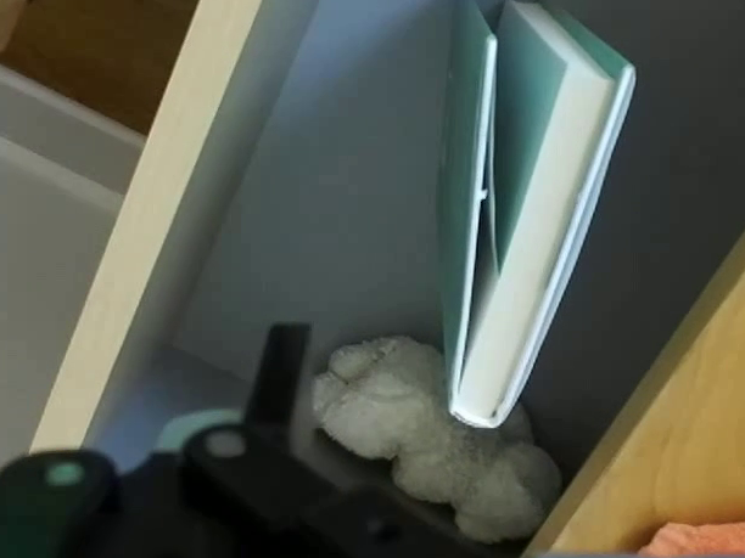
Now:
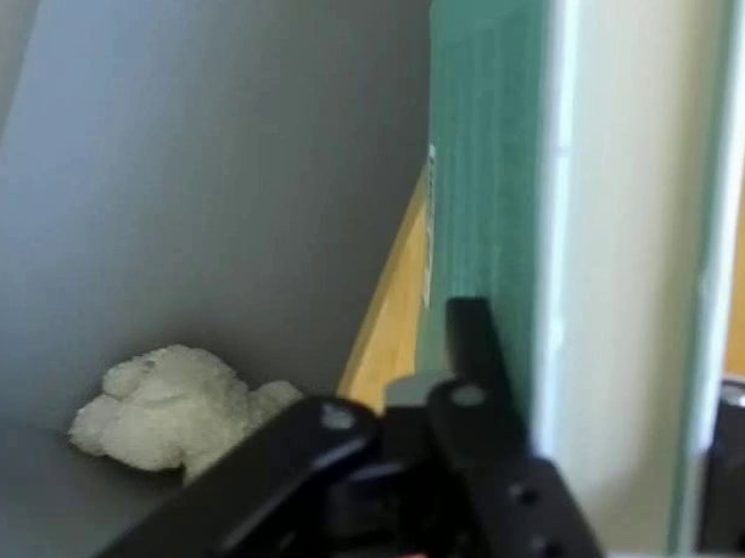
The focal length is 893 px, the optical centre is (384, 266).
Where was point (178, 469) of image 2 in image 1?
[390, 461]
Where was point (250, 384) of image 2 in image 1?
hidden
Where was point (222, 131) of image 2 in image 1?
hidden
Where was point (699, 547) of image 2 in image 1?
on the gripper
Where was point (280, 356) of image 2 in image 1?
hidden
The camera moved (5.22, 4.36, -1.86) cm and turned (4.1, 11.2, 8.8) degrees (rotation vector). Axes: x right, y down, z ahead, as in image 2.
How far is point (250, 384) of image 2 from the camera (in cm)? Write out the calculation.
Same point in image 1: hidden, so can't triangulate
Depth ≈ 64.6 cm
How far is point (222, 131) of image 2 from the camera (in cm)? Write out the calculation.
Same point in image 1: hidden, so can't triangulate
Depth ≈ 59.2 cm
